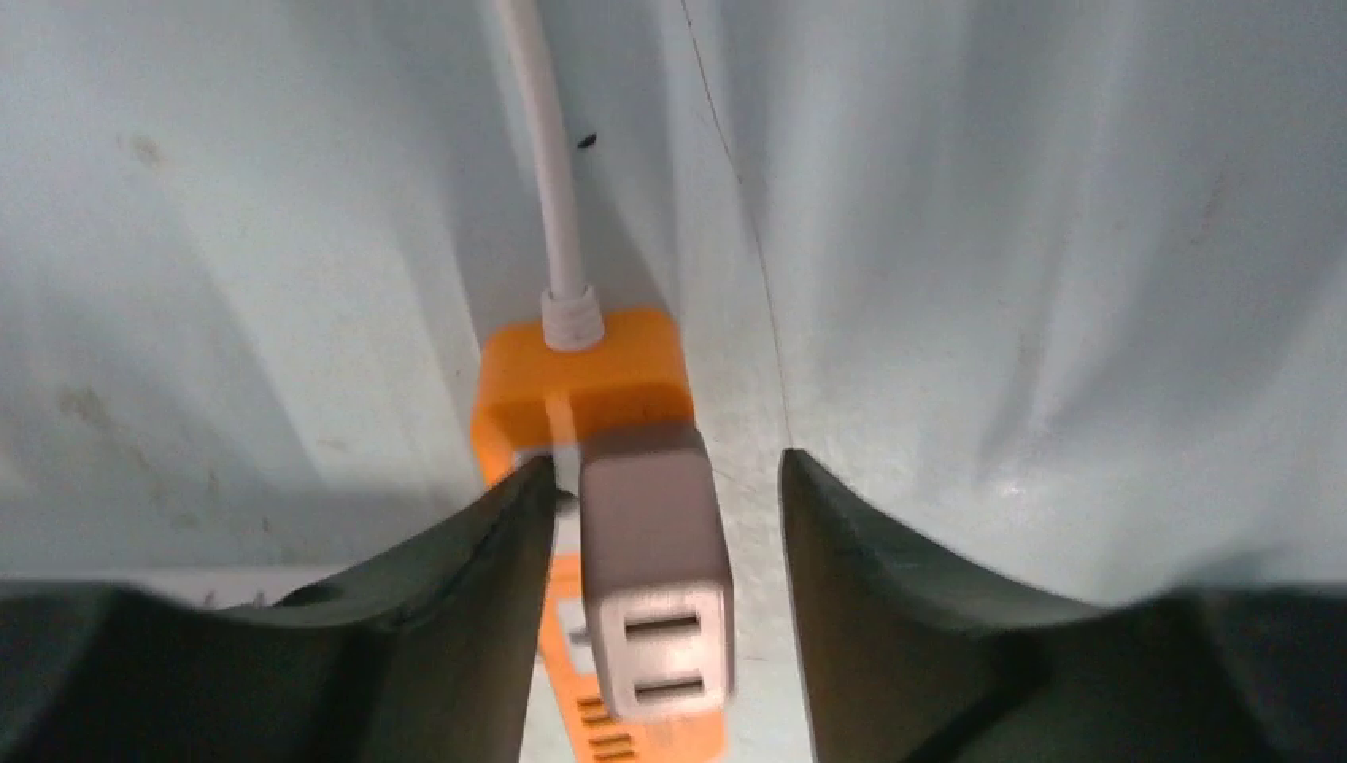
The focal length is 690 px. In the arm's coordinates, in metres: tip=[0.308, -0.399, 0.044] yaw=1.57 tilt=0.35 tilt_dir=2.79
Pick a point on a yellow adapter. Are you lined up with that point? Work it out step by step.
Yellow adapter: pixel (558, 398)
Spot straight below the gripper: (667, 464)
Gap right in the image ~ -0.022 m
Gap up in the image ~ 0.016 m
Image right, in the arm's axes = (cos(yaw), sin(yaw)) = (cos(1.57), sin(1.57)) = (0.001, 1.000)
Image up, in the arm's axes = (-sin(yaw), cos(yaw)) = (-1.000, 0.001)
Move = gap right * image right + gap up * image up = -0.022 * (0.001, 1.000) + 0.016 * (-1.000, 0.001) = (-0.016, -0.022) m
Target = tip + move = (0.308, -0.399) + (-0.016, -0.022) = (0.292, -0.421) m
Length of the move = sqrt((-0.016)**2 + (-0.022)**2) = 0.027 m
Lined up (within 0.02 m)? 0.027 >= 0.02, so no
